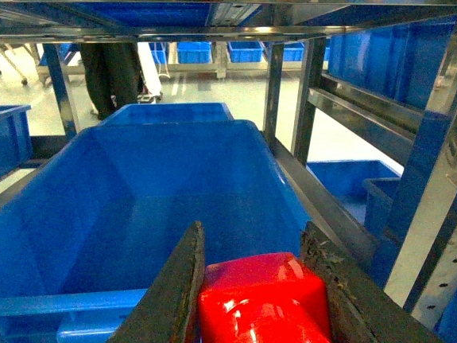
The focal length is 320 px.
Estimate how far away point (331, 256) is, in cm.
7.7
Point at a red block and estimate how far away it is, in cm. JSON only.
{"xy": [264, 299], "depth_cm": 7.2}
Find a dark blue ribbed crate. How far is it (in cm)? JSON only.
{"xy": [121, 223], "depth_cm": 60.7}
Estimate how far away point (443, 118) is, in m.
0.29
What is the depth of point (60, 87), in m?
1.00
